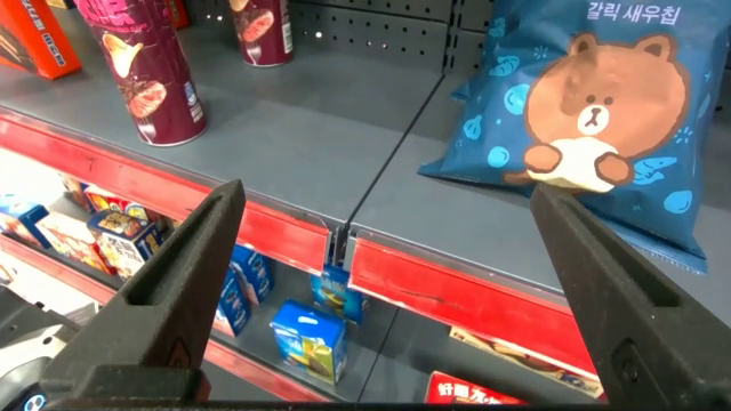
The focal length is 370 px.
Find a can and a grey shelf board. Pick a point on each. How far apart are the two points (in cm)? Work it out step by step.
Can: at (130, 23), depth ≈ 27.9 cm
Grey shelf board: at (465, 222), depth ≈ 28.6 cm
Offset in the image plane ≈ 29.7 cm
Depth offset = 28.6 − 27.9 = 0.7 cm
Total distance = √(offset in the image plane² + depth offset²) = √(29.7² + 0.7²) = 29.7 cm
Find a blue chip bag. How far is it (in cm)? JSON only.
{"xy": [589, 96], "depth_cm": 23.2}
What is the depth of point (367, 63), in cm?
48.0
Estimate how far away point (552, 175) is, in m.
0.250
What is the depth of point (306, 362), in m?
0.572
